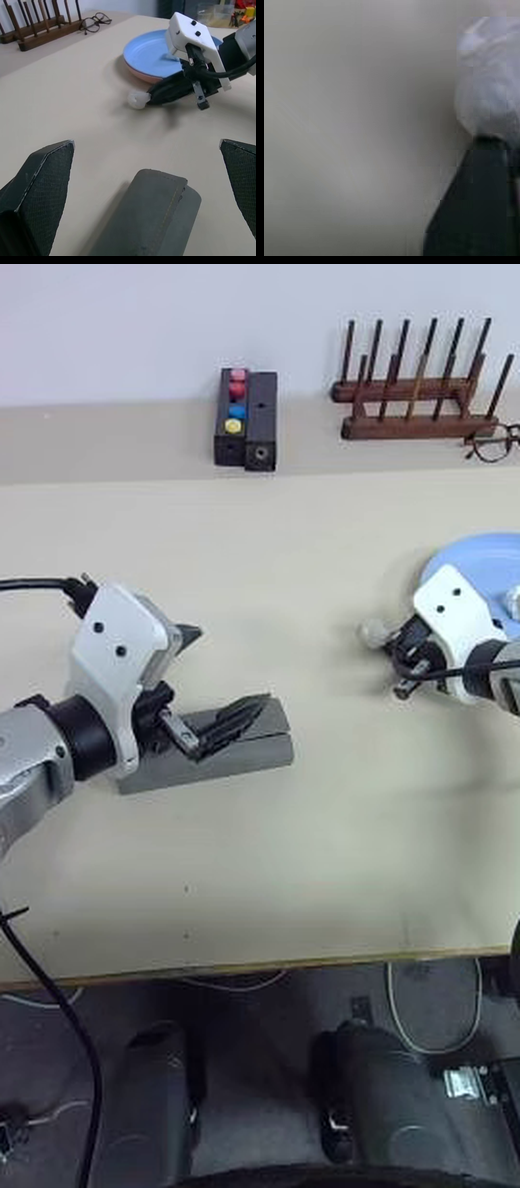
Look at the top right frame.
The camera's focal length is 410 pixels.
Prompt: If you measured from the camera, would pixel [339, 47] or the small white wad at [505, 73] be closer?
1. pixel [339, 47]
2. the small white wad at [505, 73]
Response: 2

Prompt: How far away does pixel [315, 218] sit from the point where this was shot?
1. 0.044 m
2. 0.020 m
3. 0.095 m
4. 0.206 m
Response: 3

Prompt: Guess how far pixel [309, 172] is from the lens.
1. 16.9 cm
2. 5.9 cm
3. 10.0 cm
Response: 3

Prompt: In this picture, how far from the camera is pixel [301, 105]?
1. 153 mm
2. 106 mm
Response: 2

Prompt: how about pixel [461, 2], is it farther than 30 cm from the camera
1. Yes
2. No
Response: 2

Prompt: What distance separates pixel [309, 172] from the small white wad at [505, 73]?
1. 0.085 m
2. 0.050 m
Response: 2

